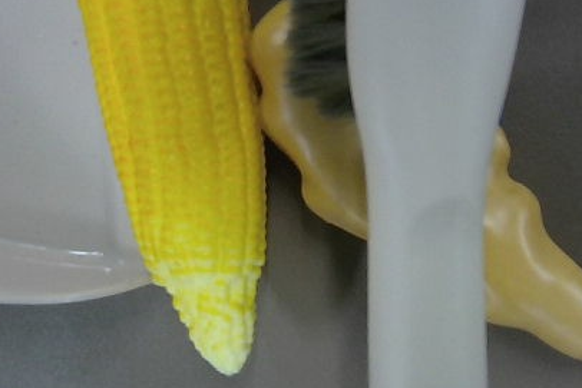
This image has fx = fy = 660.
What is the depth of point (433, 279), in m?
0.109
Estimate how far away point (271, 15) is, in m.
0.182
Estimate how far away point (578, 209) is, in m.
0.192
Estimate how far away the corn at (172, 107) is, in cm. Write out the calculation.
True span ≈ 4.4 cm
Edge pixels: (105, 120), (255, 92)
Apparent span = √((255 − 105)² + (120 − 92)²) = 153 px
Depth = focal length × true span ÷ apparent span = 660 × 4.4 ÷ 153 = 19.0 cm
